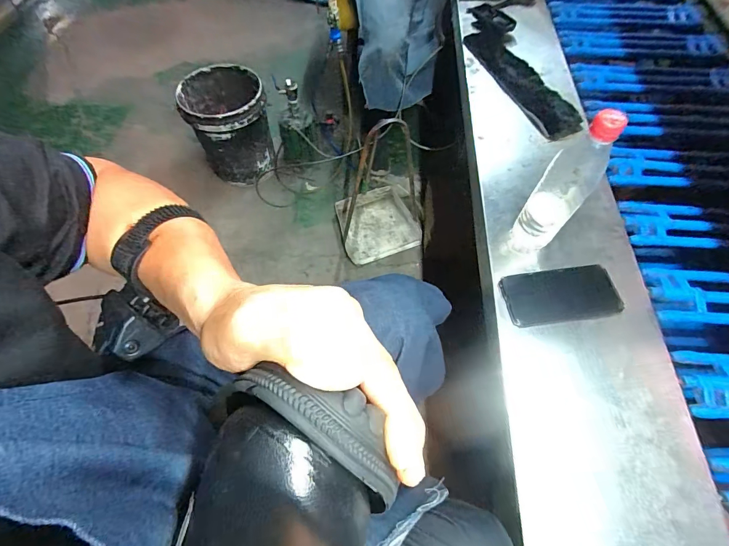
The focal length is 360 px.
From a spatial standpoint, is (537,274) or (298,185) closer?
(537,274)

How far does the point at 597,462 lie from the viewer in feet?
1.458

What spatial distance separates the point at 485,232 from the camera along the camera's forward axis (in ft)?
2.036

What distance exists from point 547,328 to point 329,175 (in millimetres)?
1432

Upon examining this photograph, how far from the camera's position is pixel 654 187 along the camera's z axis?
2.360ft

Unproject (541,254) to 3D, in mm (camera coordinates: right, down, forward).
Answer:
(291, -30, 591)

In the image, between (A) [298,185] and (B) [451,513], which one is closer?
(B) [451,513]

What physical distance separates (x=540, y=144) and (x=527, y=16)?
1.709ft

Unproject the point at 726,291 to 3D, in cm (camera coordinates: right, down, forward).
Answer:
(61.0, 3.1, 60.6)

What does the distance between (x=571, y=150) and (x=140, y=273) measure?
488 millimetres

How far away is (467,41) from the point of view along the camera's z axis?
0.909 m

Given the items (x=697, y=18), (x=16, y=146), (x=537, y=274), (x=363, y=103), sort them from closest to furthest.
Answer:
(x=16, y=146)
(x=537, y=274)
(x=697, y=18)
(x=363, y=103)

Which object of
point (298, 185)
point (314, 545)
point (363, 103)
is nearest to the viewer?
point (314, 545)

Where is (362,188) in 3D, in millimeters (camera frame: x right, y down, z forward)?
(-10, -378, 1603)

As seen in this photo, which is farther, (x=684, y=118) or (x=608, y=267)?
(x=684, y=118)

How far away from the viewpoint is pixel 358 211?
1.664 meters

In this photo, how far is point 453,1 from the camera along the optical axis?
1038 millimetres

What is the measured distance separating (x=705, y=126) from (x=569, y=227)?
52.0cm

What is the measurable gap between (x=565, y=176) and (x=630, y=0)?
1086 millimetres

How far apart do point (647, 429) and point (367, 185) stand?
1.344 m

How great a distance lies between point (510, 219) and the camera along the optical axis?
2.000 ft

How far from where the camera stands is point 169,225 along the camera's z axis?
267 mm

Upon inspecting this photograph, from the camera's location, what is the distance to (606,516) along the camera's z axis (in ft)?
1.366
